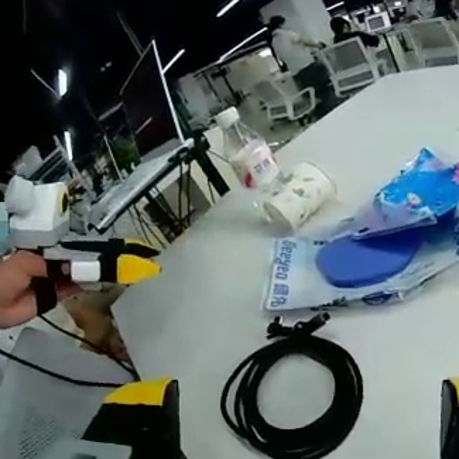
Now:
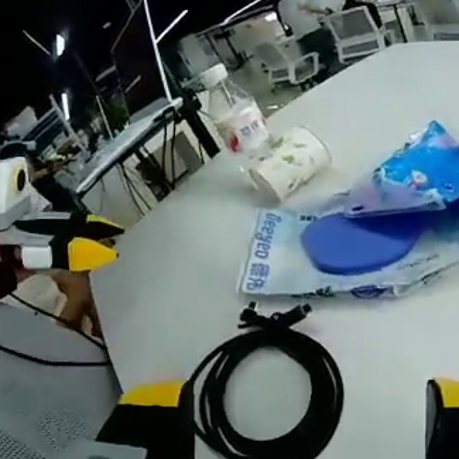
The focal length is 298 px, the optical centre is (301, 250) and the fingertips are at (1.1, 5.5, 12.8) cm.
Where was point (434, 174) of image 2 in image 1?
[426, 195]
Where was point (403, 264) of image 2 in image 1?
[405, 274]
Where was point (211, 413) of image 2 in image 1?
[244, 412]
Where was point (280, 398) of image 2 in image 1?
[306, 395]
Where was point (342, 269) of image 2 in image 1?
[353, 282]
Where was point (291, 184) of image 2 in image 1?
[302, 214]
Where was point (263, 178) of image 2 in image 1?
[277, 210]
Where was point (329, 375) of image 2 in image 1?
[350, 371]
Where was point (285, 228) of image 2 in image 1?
[301, 252]
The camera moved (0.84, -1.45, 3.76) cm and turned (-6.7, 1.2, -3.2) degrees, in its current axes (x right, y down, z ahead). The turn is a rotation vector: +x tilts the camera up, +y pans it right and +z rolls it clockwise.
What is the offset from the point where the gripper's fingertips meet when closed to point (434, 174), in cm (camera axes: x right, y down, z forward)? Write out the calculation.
Match in image 1: (426, 195)
Lens distortion: too large to triangulate
Estimated depth ≈ 24.3 cm
Right of the camera ≈ 11.9 cm
Down from the camera ≈ -6.8 cm
From the fingertips = (right, down, depth) − fingertips = (11.9, -6.8, 24.3) − (1.1, 5.5, 12.8) = (10.8, -12.3, 11.5) cm
If I closed now, would that point be between the fingertips? no
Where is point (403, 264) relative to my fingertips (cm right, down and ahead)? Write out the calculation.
Match in image 1: (405, 274)
Lens distortion: small
With the camera's turn undone = (405, 274) rotated by (6.7, -1.2, 3.2) degrees = (397, 245)
Parallax in y = 245 − 264 = -19 px
Pixels from centre = 245 − 250 = -5 px
Depth = (focal length × move down − pixels from centre × move ahead) / parallax = (298 × (-1.45) − (-5) × 3.76) / (-19) = (-432.1 − (-18.8)) / (-19) = -413.3 / (-19) = 21.8 cm
Right of the camera ≈ 7.7 cm
Down from the camera ≈ 1.1 cm
From the fingertips = (right, down, depth) − fingertips = (7.7, 1.1, 21.8) − (1.1, 5.5, 12.8) = (6.6, -4.4, 9.0) cm
If I closed now, would that point be between the fingertips? no
